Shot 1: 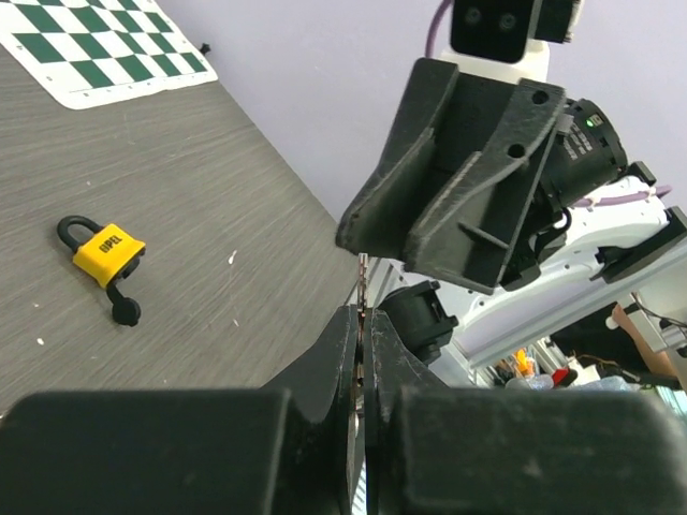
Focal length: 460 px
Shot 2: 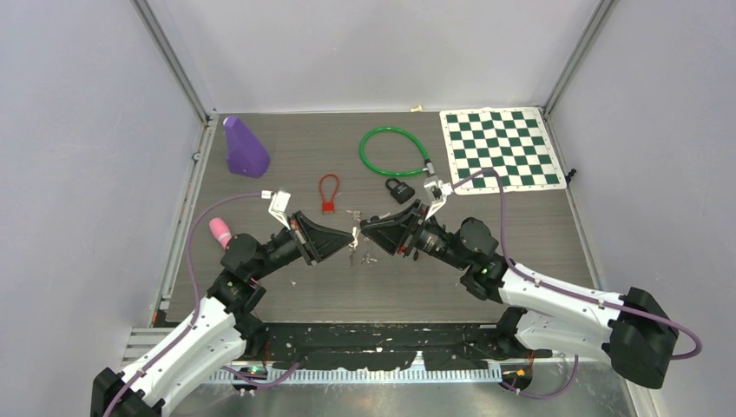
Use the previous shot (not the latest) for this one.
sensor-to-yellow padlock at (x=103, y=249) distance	39 centimeters.
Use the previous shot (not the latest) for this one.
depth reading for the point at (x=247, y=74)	79 centimeters.
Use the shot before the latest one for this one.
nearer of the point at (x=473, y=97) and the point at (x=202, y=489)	The point at (x=202, y=489).
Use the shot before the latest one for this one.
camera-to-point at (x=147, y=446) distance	3 centimeters.
